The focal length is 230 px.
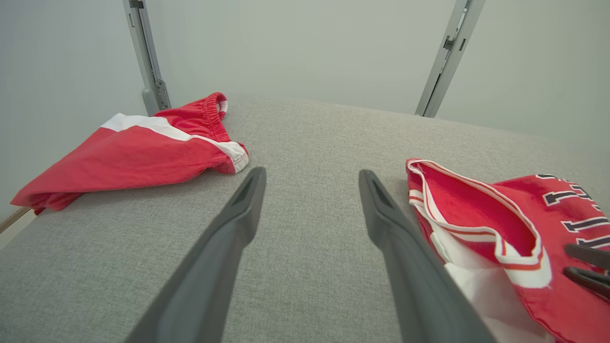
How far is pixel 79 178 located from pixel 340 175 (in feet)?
0.886

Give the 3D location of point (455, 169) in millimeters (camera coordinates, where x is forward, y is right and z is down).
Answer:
(316, 208, 8)

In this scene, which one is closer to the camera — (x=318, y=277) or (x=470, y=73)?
(x=318, y=277)

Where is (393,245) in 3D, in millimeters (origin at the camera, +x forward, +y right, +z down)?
(72, 28, 25)

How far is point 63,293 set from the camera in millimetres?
170

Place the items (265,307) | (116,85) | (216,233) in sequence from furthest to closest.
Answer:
(116,85), (265,307), (216,233)

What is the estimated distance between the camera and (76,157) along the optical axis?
0.229 meters

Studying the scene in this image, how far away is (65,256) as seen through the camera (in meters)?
0.190

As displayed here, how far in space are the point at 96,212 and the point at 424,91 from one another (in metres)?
0.903

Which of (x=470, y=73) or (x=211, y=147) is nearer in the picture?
(x=211, y=147)

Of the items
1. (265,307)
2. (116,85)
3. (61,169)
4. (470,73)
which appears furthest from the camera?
(470,73)

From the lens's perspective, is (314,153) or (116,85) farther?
(116,85)

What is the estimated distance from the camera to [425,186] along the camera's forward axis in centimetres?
23.9

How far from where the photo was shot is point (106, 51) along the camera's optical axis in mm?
599

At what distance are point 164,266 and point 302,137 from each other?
23.2 centimetres

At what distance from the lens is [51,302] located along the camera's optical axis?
0.542 feet

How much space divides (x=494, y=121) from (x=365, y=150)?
78.7 cm

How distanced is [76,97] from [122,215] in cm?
53.1

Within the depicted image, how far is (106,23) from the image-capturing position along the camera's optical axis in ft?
1.926

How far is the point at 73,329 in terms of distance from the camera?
156 mm

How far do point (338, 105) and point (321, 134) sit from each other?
0.506 feet

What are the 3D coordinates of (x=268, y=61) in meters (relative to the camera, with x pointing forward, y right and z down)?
(0.805, -0.121, -0.356)

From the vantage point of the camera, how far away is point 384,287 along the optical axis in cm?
18.9
